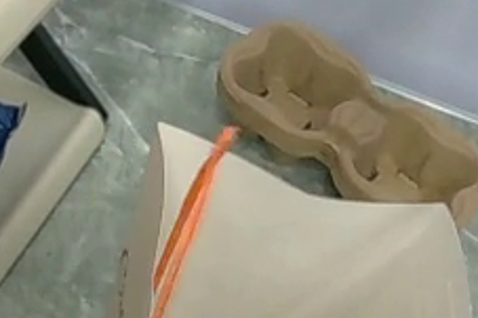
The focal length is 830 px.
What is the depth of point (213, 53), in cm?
68.9
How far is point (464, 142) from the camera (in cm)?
62.2
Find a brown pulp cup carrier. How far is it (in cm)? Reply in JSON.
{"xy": [289, 83], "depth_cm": 65.9}
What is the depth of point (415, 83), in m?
0.765
